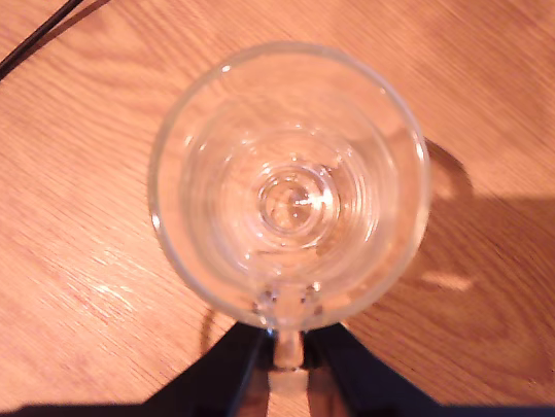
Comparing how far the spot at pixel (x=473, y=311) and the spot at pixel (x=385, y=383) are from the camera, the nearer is the spot at pixel (x=385, y=383).
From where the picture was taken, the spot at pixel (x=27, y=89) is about 23.6 centimetres away.
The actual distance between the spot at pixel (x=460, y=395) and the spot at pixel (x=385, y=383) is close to 16.1 centimetres.
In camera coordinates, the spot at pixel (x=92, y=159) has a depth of 23.2 centimetres.
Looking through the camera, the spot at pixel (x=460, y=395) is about 22.1 centimetres away.
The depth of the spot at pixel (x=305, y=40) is 24.0 centimetres.
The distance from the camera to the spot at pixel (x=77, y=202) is 23.0 centimetres.
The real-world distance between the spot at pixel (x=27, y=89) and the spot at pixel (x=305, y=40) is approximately 14.2 centimetres.
